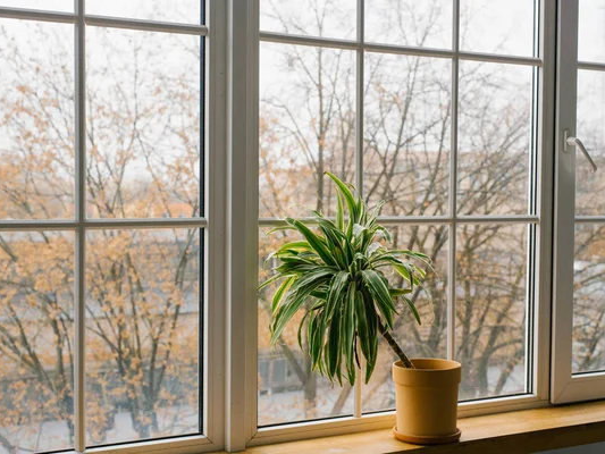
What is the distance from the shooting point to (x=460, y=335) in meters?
2.45

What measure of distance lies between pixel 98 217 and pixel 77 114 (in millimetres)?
266

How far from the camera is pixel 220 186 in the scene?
210cm

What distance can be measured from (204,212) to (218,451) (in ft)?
2.15

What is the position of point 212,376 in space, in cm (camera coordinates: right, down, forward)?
(-24, 41, 210)

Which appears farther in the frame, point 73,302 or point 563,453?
point 563,453

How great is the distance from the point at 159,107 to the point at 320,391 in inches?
36.8

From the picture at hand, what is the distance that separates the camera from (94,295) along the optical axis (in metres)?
1.99

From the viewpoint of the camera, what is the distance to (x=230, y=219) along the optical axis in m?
2.07

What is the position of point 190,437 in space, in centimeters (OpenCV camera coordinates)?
(-30, 57, 209)

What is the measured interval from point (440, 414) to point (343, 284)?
1.61ft

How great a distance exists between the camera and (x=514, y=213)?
2.51 metres

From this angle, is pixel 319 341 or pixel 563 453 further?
pixel 563 453

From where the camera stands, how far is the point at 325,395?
7.46 ft

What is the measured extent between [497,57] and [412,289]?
2.63 ft

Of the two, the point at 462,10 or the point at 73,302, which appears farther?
the point at 462,10

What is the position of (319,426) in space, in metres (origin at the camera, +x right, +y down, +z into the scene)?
(0.05, 0.58, 2.23)

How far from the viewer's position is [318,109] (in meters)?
2.22

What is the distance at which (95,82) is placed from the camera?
1971 mm

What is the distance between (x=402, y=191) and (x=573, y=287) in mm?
727

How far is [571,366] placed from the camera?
8.50 ft
